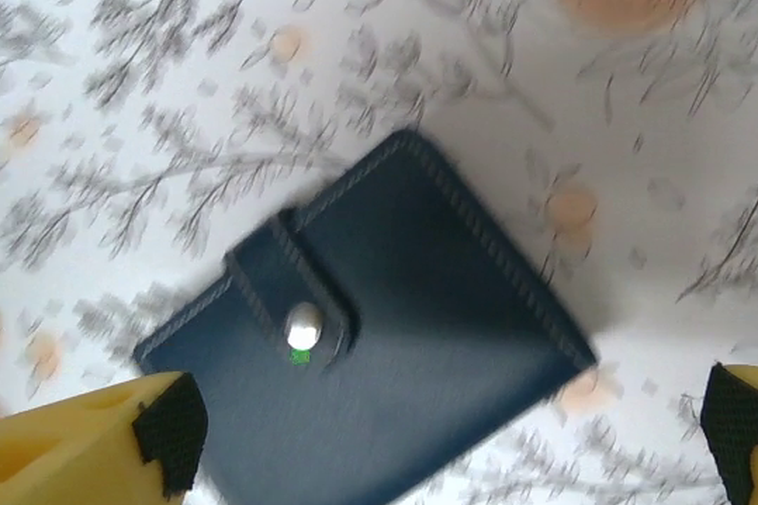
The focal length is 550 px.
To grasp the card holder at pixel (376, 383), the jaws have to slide left.
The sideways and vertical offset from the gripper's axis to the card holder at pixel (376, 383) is 19 millimetres left and 34 millimetres down.
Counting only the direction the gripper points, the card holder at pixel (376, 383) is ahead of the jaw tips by 37 millimetres.
